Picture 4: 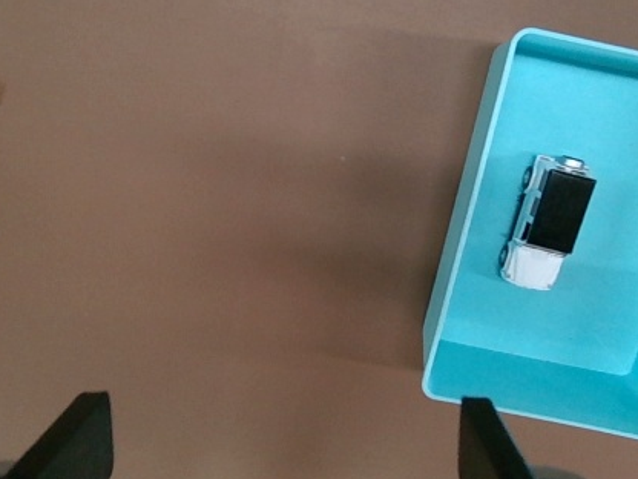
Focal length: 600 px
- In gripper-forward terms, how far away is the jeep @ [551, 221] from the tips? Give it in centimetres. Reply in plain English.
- Around 36.4 cm to go.
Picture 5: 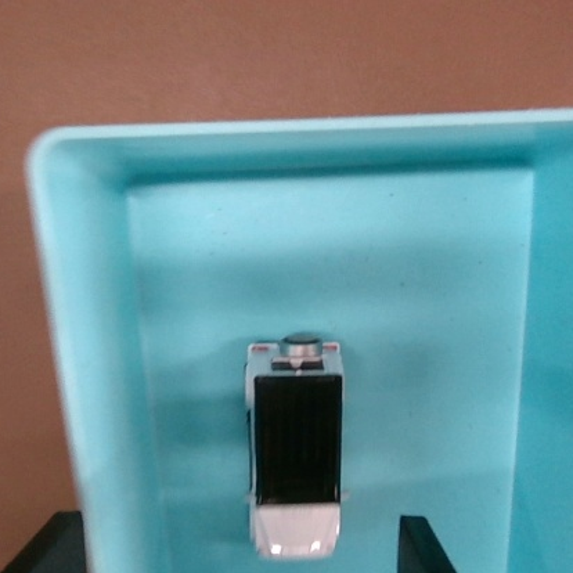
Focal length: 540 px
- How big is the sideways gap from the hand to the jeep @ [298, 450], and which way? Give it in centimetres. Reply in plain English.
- 2.0 cm to the right, roughly.
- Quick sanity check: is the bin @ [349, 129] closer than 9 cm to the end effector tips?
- Nope.
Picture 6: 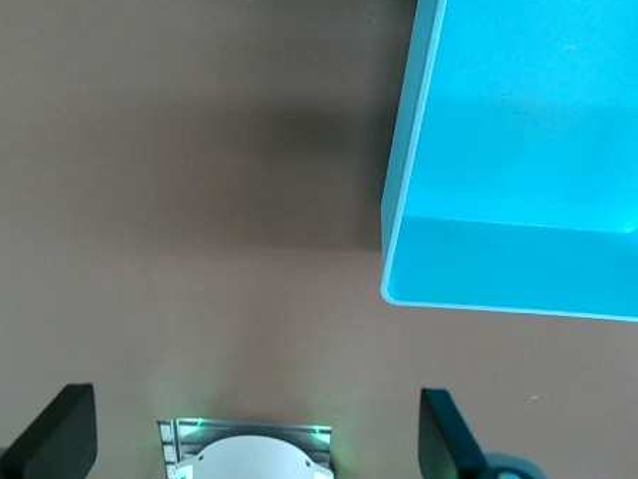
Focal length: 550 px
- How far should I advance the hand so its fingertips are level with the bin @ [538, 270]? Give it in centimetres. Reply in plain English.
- Approximately 25.2 cm.
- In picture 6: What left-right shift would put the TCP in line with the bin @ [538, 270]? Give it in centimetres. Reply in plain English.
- 19.6 cm to the right or so.
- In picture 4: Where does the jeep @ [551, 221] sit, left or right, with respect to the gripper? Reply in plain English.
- Right for the jeep @ [551, 221].
